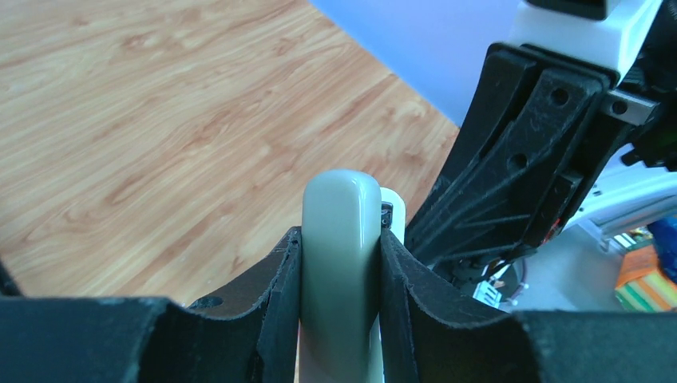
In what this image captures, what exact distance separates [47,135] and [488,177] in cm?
49.2

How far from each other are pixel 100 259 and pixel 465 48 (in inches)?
27.00

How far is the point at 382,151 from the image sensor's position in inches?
23.66

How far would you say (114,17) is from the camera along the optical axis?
1.710 feet

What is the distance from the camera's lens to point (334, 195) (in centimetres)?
12.6

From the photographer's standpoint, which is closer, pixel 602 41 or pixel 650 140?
pixel 602 41

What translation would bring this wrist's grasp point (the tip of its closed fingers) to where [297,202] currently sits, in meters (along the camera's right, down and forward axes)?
(-0.066, -0.007, 0.342)

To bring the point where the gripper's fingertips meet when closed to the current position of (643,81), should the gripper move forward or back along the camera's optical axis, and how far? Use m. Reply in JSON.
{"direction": "forward", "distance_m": 0.038}

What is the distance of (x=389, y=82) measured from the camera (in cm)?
70.0

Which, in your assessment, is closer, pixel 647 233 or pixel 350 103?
pixel 350 103

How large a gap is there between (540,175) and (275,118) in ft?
1.454

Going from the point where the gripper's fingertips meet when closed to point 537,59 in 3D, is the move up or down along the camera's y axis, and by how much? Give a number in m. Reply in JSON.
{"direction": "up", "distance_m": 0.080}

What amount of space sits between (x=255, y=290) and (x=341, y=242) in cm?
4.6

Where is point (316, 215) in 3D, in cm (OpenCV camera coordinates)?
(-1.0, 0.7, 12.6)

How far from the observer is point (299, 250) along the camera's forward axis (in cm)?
11.9

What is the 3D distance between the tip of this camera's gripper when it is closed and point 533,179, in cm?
10.5

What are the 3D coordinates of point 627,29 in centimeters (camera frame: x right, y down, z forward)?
(11.6, -6.8, 14.0)

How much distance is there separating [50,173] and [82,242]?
95mm

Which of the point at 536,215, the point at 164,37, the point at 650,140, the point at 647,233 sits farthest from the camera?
the point at 647,233

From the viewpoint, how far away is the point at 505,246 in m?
0.202

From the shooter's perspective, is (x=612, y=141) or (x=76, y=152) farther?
(x=76, y=152)

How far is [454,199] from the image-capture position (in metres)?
0.174

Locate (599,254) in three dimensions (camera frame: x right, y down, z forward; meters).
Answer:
(0.512, 0.121, 0.688)

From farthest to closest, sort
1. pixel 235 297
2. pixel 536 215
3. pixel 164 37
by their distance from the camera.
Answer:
1. pixel 164 37
2. pixel 536 215
3. pixel 235 297

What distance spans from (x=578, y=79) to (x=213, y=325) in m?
0.166

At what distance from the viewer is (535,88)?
0.503 ft

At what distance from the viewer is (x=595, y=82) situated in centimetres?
14.3
